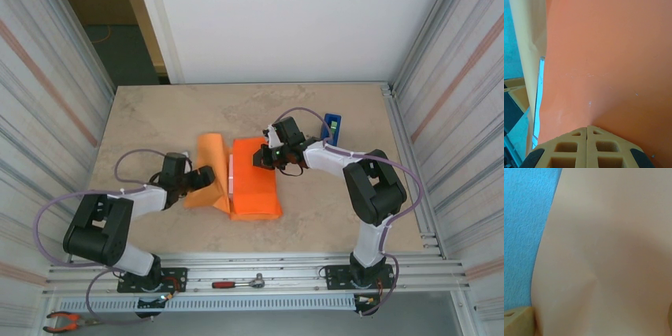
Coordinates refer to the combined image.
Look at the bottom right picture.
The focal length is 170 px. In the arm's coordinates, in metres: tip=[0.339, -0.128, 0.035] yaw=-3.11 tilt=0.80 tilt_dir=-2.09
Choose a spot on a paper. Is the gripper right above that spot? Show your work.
Paper: pixel (635, 231)
Going straight down, the gripper lands at: (591, 308)
Error right in the picture: about 0.023 m
Error up in the picture: about 0.047 m
Picture right, in the arm's axes = (cos(yaw), sin(yaw)) = (cos(-3.11), sin(-3.11)) = (-1.000, -0.032)
Picture up, in the arm's axes = (-sin(yaw), cos(yaw)) = (0.032, -1.000)
Move = error right * picture right + error up * picture up = 0.023 * (-1.000, -0.032) + 0.047 * (0.032, -1.000) = (-0.021, -0.048) m
Target = tip + move = (0.339, -0.128) + (-0.021, -0.048) = (0.318, -0.176) m
Distance to move = sqrt((-0.021)^2 + (-0.048)^2) = 0.052 m
Lined up (within 0.02 m)? 0.052 >= 0.02, so no
